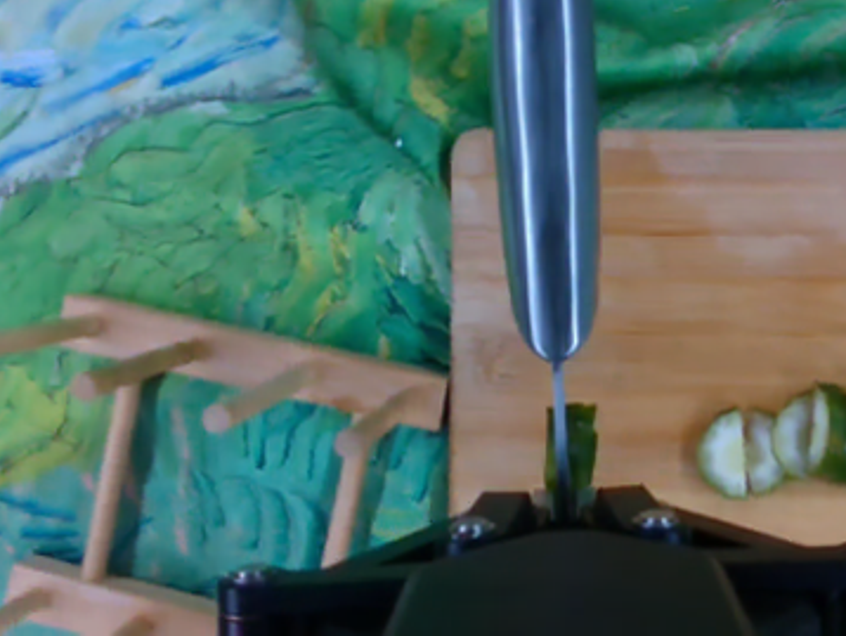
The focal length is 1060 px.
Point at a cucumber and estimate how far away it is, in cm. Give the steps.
Pixel: (719, 455)
Edge pixels: (718, 415), (724, 496)
Span in the image = √((724 - 718)² + (496 - 415)²) = 81 px
Physical span ≈ 3.0 cm
Distance = focal length · physical span / span in the image = 1060 · 3.0 / 81 = 39.3 cm
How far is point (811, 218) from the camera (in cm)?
40.6
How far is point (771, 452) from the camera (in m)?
0.403
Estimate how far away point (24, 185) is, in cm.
43.8
